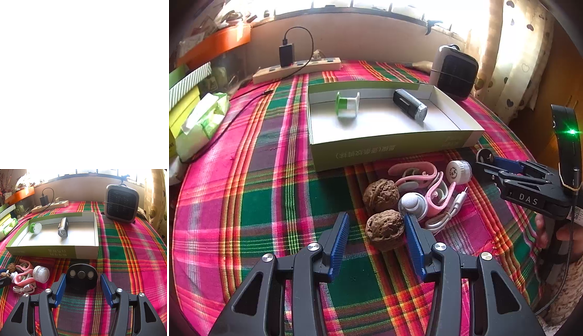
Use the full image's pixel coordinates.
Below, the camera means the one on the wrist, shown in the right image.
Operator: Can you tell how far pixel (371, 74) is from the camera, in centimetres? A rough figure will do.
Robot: Its depth is about 36 centimetres.
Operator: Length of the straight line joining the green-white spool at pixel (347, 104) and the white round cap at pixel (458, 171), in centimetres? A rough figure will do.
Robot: ~16 centimetres
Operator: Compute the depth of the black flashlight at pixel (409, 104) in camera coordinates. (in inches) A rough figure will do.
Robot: Its depth is about 9 inches.
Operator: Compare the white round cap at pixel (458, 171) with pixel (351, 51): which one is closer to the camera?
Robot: The white round cap at pixel (458, 171), I think.
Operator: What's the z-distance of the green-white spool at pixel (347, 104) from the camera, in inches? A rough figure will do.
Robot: The camera is 8 inches from the green-white spool at pixel (347, 104).
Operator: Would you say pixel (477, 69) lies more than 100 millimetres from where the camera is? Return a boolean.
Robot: True
